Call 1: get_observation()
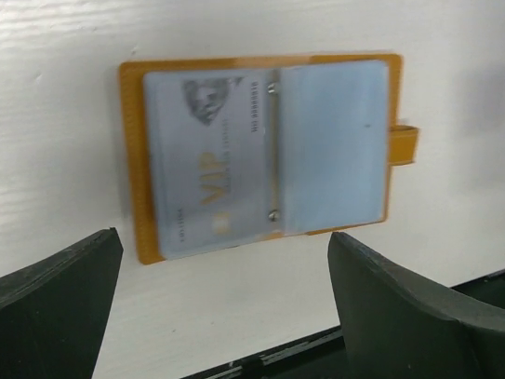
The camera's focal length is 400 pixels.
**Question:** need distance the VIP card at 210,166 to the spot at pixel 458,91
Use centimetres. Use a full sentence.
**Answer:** A string stretched from the VIP card at 210,166 to the spot at pixel 458,91 would measure 17.4 cm.

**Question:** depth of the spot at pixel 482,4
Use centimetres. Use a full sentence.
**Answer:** Seen from the camera, the spot at pixel 482,4 lies at a depth of 25.3 cm.

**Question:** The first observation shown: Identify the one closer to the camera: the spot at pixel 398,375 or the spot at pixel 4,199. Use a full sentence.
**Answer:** Of the two, the spot at pixel 398,375 and the spot at pixel 4,199, the one nearest the camera is the spot at pixel 398,375.

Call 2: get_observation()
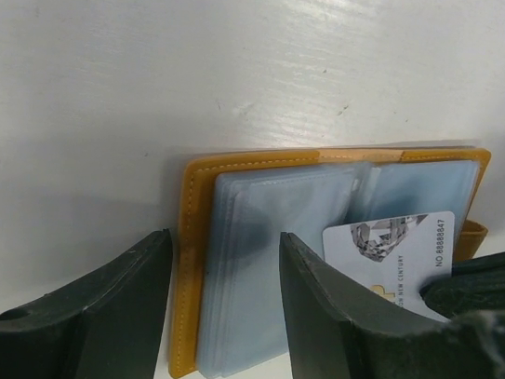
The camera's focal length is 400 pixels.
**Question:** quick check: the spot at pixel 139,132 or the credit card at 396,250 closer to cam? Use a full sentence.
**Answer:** In the comparison between the spot at pixel 139,132 and the credit card at 396,250, the closer to the camera is the spot at pixel 139,132.

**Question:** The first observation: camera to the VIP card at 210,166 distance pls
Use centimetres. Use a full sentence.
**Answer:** The distance between the lens and the VIP card at 210,166 is 20.5 cm.

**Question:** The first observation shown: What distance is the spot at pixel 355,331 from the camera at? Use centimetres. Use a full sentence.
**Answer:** The distance from the camera to the spot at pixel 355,331 comes out to 11.6 cm.

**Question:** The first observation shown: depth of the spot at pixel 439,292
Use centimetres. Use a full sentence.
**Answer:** Seen from the camera, the spot at pixel 439,292 lies at a depth of 8.9 cm.

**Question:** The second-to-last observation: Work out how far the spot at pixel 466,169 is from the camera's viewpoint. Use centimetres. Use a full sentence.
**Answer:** Looking through the camera, the spot at pixel 466,169 is about 28.9 cm away.

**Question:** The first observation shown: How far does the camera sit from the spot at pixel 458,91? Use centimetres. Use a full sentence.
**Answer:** Measured from the camera, the spot at pixel 458,91 is 26.6 cm away.

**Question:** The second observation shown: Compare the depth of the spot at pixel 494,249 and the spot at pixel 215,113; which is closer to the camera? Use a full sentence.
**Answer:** Checking the spot at pixel 494,249 against the spot at pixel 215,113, the one with less depth is the spot at pixel 215,113.

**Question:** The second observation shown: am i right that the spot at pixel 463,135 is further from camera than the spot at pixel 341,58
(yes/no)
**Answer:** Yes.

